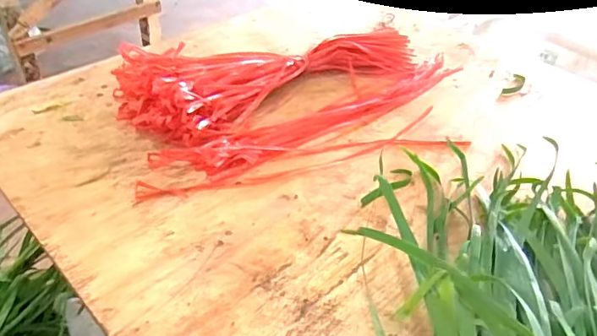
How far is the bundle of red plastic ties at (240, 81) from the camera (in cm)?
49.7
